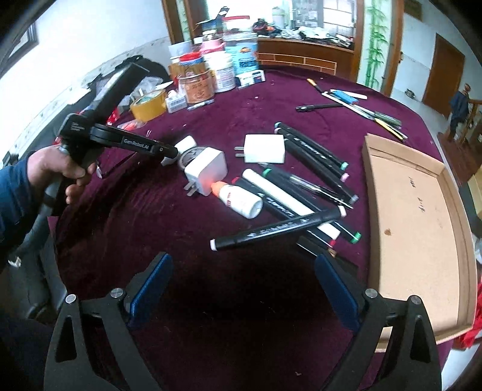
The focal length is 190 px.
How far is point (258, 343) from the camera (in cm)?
14.5
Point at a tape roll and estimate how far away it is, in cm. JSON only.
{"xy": [149, 106], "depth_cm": 39.1}
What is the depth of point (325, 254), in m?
0.100
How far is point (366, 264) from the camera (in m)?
0.174
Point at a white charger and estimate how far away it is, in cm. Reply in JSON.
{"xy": [261, 148], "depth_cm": 25.9}
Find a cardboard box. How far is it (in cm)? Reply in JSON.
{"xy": [395, 171], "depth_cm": 24.0}
